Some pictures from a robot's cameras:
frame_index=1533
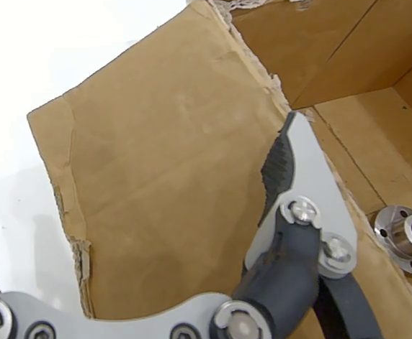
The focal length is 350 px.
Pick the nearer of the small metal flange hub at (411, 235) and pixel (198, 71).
pixel (198, 71)
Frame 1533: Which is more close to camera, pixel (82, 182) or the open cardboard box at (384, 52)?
pixel (82, 182)
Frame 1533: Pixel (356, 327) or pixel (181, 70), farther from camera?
pixel (181, 70)
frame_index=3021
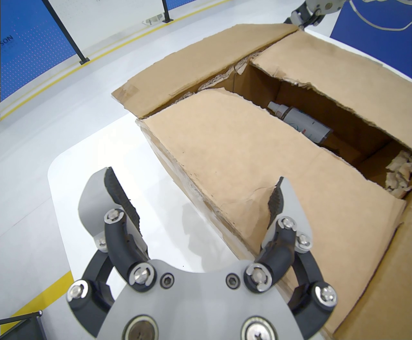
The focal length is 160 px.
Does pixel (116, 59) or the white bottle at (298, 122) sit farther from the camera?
pixel (116, 59)
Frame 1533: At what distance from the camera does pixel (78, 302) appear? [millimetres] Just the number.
232
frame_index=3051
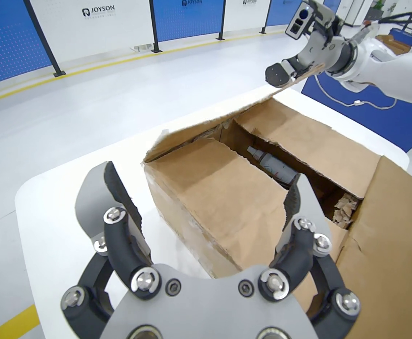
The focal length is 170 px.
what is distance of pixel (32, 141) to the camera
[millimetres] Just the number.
1295
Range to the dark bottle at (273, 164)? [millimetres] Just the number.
390
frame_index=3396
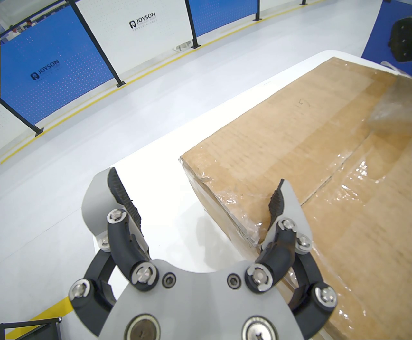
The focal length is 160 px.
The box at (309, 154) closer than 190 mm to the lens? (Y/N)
Y
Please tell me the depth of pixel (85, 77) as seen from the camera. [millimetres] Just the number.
1978
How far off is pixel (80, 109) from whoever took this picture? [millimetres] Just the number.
2103
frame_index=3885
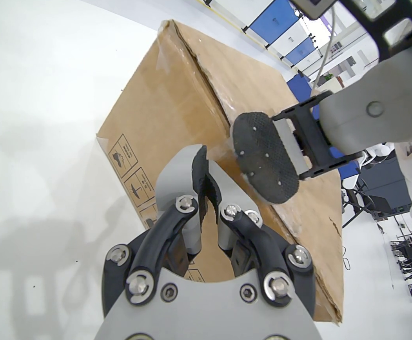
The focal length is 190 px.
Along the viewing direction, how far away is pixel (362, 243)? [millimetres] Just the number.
3751
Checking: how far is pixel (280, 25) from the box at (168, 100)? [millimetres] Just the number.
5432
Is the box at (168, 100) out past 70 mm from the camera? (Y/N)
Y
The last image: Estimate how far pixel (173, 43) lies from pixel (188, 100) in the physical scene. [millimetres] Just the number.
42
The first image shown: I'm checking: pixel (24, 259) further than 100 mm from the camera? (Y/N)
Y
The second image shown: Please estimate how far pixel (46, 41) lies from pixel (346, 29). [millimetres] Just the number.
2788
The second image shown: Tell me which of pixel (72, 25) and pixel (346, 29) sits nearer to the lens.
pixel (346, 29)
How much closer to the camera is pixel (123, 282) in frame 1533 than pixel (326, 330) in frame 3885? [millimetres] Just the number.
1771
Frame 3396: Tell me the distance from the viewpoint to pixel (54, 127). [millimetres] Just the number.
1988
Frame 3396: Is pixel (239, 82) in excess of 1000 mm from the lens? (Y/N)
Y
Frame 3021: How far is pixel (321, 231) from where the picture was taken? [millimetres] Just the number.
112
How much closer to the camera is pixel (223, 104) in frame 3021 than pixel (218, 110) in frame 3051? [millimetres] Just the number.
418
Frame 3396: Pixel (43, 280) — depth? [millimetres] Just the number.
928
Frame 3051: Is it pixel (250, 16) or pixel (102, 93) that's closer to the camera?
pixel (102, 93)
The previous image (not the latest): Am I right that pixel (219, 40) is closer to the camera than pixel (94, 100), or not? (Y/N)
N
